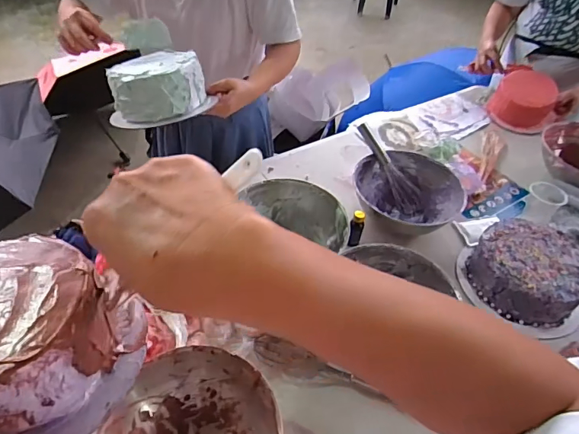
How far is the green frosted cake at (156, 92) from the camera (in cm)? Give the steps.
Opposite edges: (113, 98), (203, 76)
True size: about 16.3 cm
Size in pixels = sqrt((203 - 113)^2 + (98 - 76)^2) = 93 px
Focal length: about 440 px
Distance from the camera = focal length * true size / size in pixels = 440 * 16.3 / 93 = 77.1 cm
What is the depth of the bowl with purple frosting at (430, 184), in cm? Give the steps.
Opposite edges: (356, 192), (465, 192)
True size: about 25.1 cm
Size in pixels = 465 - 356 = 109 px
Distance from the camera = focal length * true size / size in pixels = 440 * 25.1 / 109 = 101.3 cm
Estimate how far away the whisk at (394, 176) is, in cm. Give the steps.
Opposite edges: (365, 123), (411, 215)
True size: about 24.7 cm
Size in pixels = sqrt((411 - 365)^2 + (215 - 123)^2) = 103 px
Distance from the camera = focal length * true size / size in pixels = 440 * 24.7 / 103 = 105.5 cm
